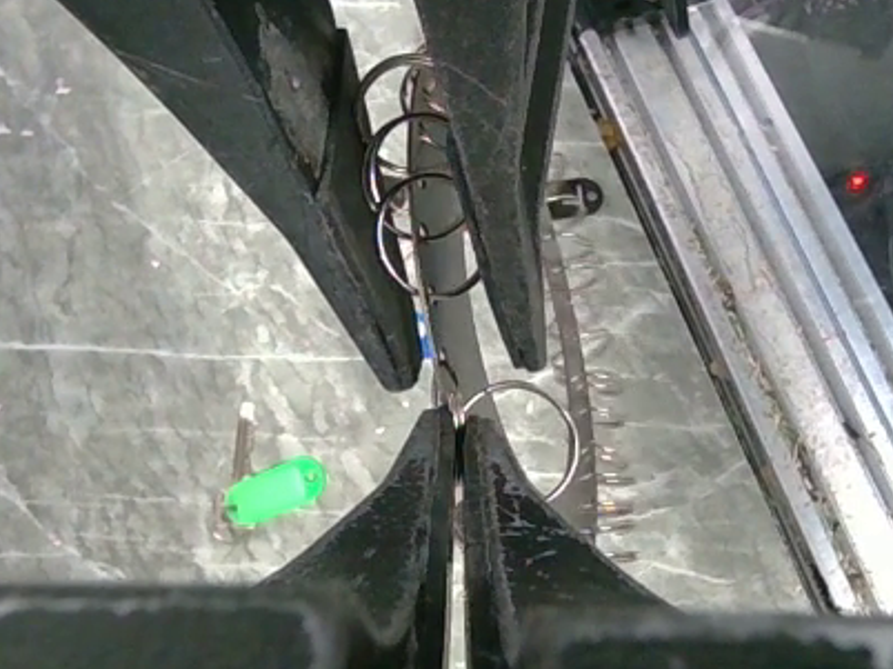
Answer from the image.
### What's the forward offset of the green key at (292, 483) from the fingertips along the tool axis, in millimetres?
I'd say 131mm.

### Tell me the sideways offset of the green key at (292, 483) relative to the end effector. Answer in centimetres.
That's 8.9cm left.

